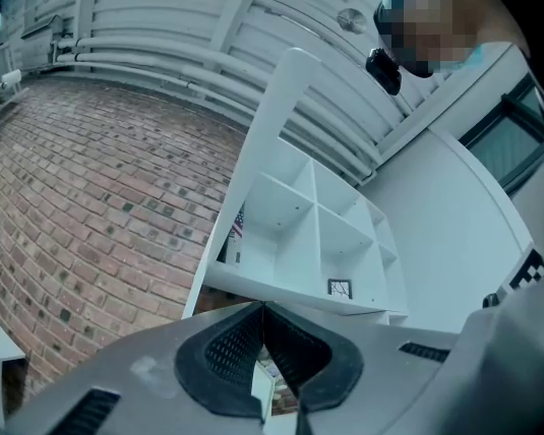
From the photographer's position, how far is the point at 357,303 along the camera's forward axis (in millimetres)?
398

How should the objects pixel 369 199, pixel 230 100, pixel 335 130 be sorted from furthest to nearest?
1. pixel 369 199
2. pixel 335 130
3. pixel 230 100

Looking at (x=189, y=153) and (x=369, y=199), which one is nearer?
(x=189, y=153)

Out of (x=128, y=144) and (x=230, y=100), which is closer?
(x=128, y=144)

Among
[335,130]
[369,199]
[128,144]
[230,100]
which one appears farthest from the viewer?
[369,199]

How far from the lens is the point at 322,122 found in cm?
114.8

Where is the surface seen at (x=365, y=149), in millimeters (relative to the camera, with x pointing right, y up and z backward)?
(829, 602, -1211)

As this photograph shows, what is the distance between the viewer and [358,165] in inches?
52.60

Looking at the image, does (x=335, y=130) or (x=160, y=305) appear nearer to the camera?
(x=160, y=305)

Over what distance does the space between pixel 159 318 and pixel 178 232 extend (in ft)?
1.044

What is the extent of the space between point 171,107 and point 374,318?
175.2cm

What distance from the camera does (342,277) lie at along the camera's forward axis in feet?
2.405

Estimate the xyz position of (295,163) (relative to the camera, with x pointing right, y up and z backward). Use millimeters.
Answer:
(118, 271, -747)

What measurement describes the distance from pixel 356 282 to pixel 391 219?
3.021 feet

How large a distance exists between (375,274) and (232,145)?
1.099 meters

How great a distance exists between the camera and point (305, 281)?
406 millimetres

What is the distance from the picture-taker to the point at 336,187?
0.838 metres

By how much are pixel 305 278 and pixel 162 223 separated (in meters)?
0.551

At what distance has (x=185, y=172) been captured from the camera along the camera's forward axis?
2.229 ft

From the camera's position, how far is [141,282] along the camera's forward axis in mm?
376

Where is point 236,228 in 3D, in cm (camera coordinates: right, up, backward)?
(-9.4, -2.8, -39.5)

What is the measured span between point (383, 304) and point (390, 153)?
1.557 meters

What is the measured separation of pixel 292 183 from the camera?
816 mm
